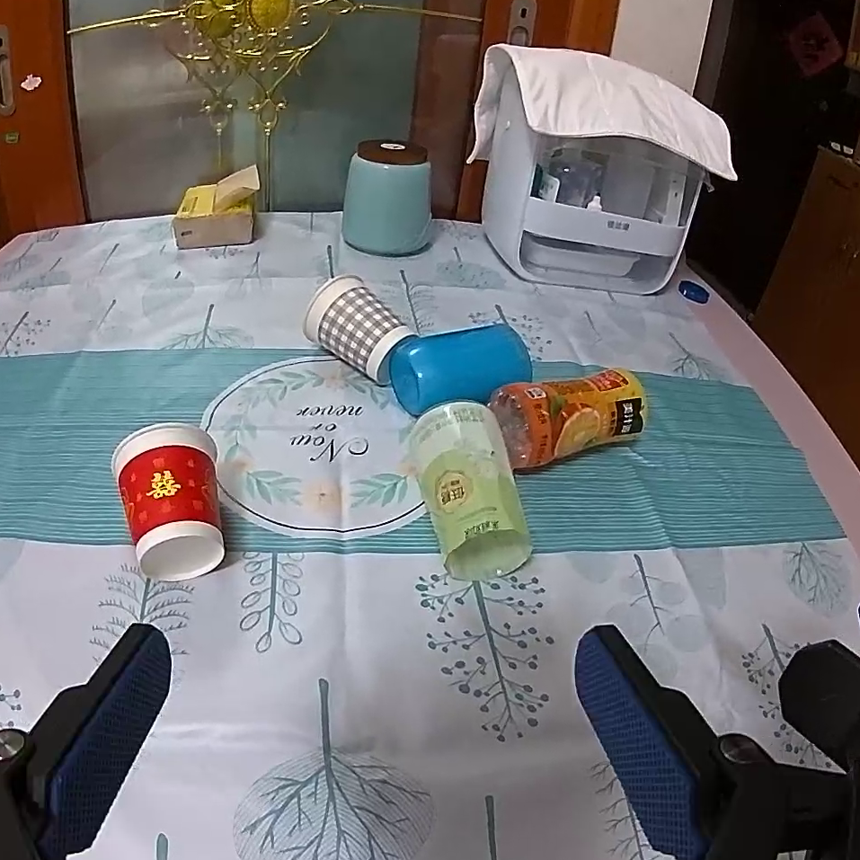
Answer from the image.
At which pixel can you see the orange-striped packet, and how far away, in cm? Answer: no orange-striped packet visible
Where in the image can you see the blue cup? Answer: [460, 368]
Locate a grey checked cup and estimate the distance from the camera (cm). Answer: [357, 319], 44.3 centimetres
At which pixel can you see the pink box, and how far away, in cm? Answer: not in frame
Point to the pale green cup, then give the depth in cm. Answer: [471, 494], 32.1 centimetres
